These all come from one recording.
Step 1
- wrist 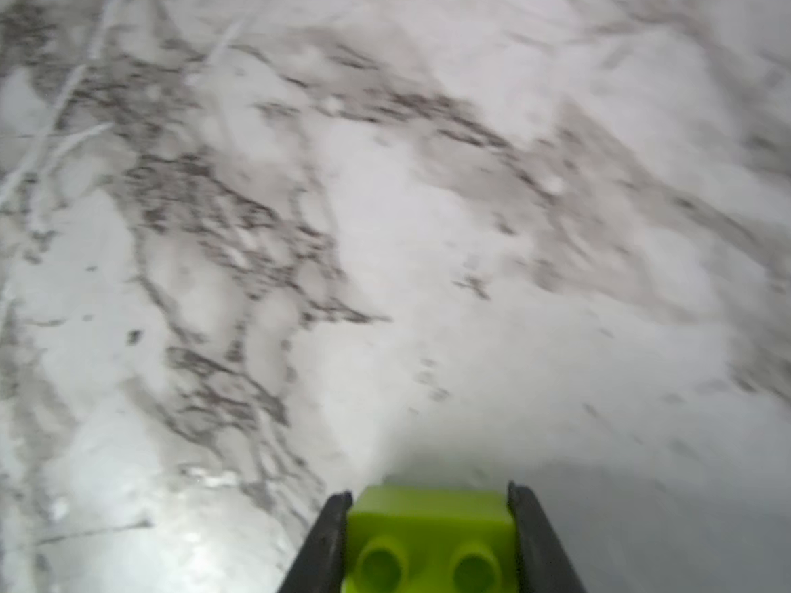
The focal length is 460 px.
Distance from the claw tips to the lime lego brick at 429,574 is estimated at 18 mm.
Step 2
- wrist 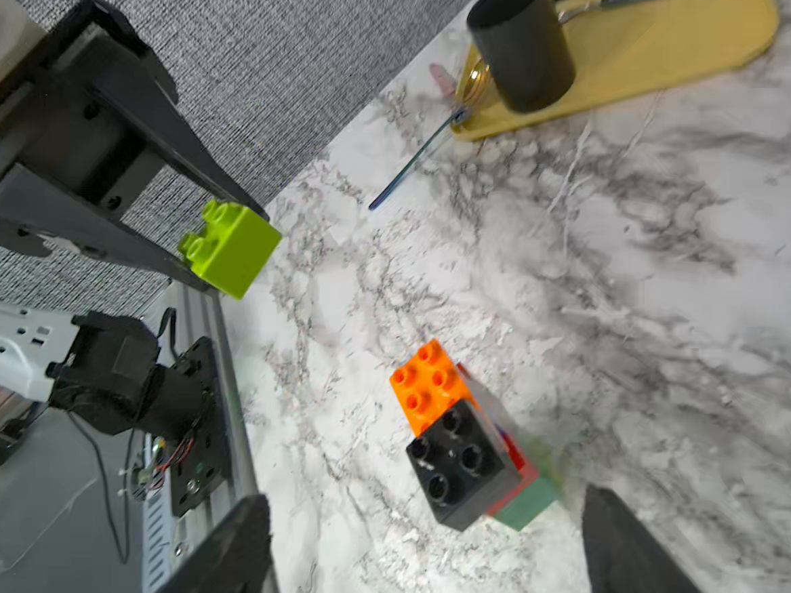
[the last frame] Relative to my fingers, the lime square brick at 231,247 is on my left.
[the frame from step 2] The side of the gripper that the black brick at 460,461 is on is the right.
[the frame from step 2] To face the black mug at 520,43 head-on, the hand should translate 88 mm right and 70 mm up.
